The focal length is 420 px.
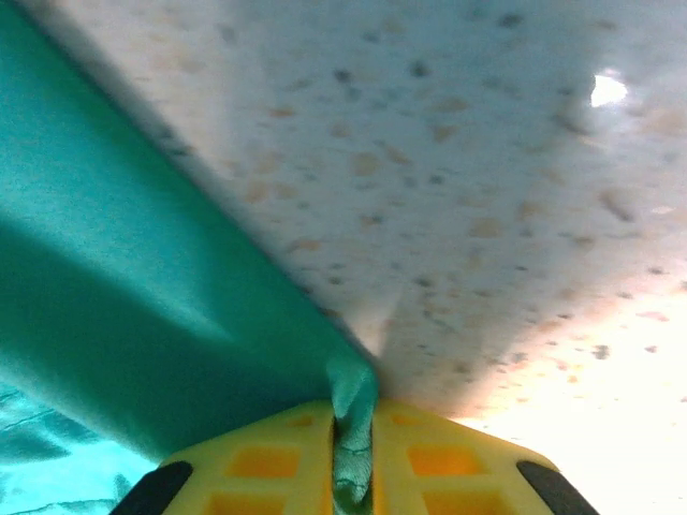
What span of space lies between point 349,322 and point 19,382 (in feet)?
0.209

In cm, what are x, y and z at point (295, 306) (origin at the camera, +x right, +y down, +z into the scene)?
(-0.8, 0.7, 7.0)

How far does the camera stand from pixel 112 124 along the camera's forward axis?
0.054 metres

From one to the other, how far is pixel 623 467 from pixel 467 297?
64 mm

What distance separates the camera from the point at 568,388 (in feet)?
0.255

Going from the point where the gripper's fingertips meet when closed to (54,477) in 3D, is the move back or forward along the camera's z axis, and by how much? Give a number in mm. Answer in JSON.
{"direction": "forward", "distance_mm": 26}

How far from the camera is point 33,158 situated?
5.6 centimetres

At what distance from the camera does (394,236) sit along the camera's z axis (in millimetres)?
61

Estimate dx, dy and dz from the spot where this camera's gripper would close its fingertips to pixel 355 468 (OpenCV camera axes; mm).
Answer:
(1, 6, -11)

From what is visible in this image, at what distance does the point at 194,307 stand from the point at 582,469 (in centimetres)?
9.3

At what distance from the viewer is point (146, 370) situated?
81 millimetres

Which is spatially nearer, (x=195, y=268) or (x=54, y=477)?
(x=195, y=268)

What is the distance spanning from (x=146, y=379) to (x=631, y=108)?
0.089 m

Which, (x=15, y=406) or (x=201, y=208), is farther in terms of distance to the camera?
(x=15, y=406)

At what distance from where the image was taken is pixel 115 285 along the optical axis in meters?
0.069

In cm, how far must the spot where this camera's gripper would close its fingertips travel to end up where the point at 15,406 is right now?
7.9

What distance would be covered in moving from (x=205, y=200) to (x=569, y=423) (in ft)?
0.268

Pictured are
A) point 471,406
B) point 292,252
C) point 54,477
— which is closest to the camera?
point 292,252

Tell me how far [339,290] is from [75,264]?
0.043 metres

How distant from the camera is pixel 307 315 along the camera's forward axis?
71 millimetres

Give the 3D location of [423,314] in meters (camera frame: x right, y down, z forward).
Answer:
(0.013, 0.009, 0.070)

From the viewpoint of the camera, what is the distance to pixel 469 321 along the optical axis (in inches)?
2.75

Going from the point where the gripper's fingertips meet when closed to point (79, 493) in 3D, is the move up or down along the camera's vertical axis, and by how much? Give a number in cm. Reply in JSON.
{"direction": "down", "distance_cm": 3.5}

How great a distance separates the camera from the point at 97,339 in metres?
0.077

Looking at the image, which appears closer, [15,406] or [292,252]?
[292,252]

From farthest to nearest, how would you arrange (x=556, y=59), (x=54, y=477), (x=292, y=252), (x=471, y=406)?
(x=54, y=477)
(x=471, y=406)
(x=292, y=252)
(x=556, y=59)

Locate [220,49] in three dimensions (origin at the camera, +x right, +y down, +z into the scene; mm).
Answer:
(-14, -24, 47)
